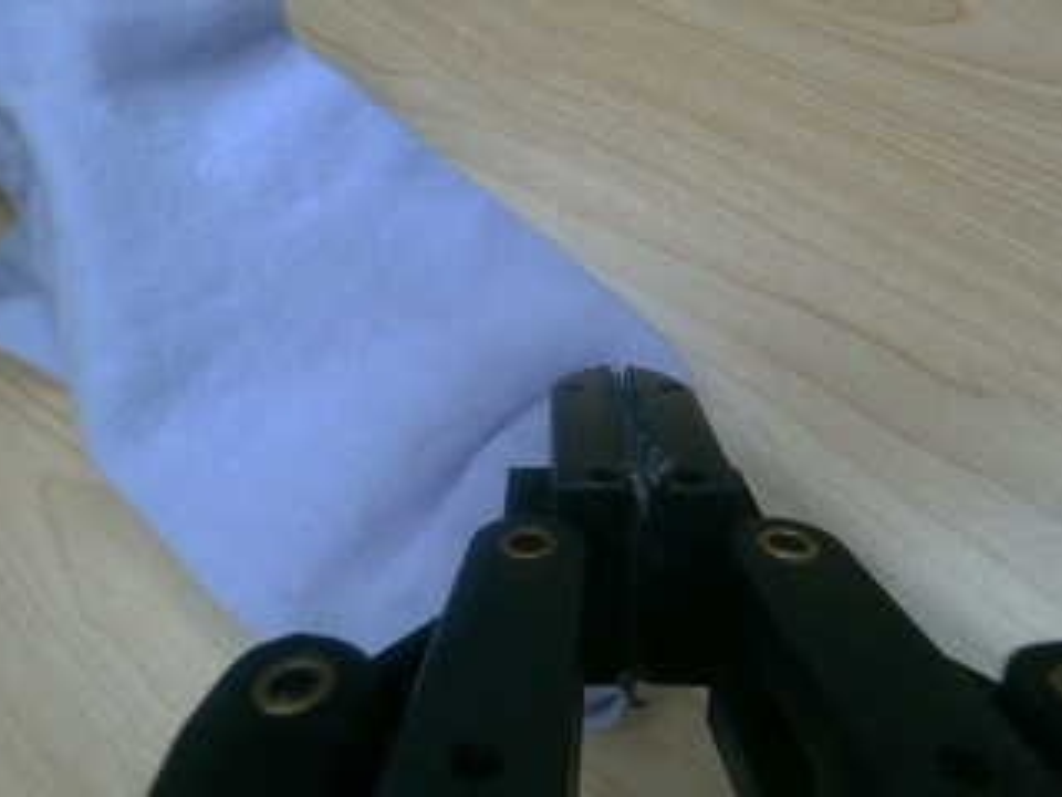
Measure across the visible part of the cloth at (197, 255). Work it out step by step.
True size ≈ 8.0 cm
Endpoints: (66, 384), (361, 97)
Size in pixels = √((361 - 66)² + (384 - 97)²) = 412 px
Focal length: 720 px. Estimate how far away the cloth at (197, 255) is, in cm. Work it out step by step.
Depth = focal length · true size / size in pixels = 720 · 8.0 / 412 = 14.0 cm
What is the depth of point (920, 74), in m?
0.176
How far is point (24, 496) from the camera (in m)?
0.153
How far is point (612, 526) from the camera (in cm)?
7.8
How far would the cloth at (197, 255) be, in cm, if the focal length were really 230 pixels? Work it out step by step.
Depth = focal length · true size / size in pixels = 230 · 8.0 / 412 = 4.5 cm
